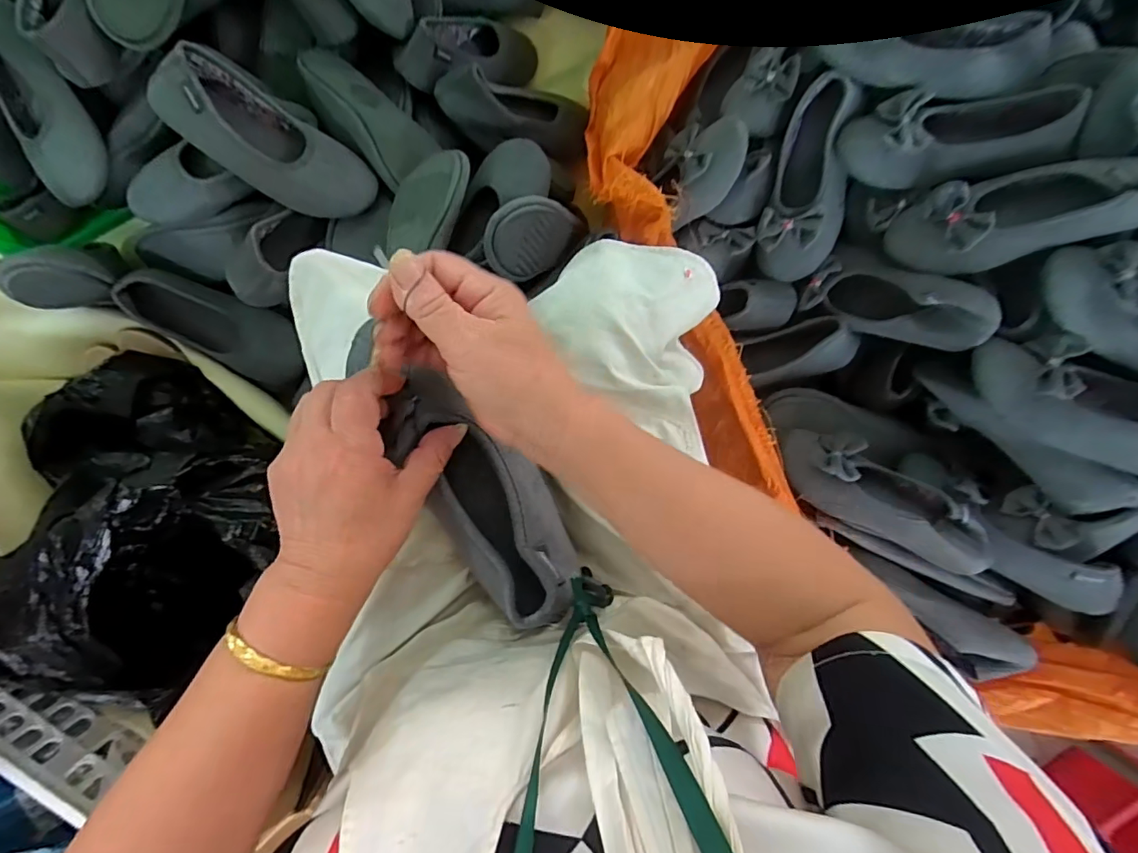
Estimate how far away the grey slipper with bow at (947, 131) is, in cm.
57.3
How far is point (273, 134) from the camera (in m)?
0.579
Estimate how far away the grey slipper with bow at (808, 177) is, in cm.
64.2
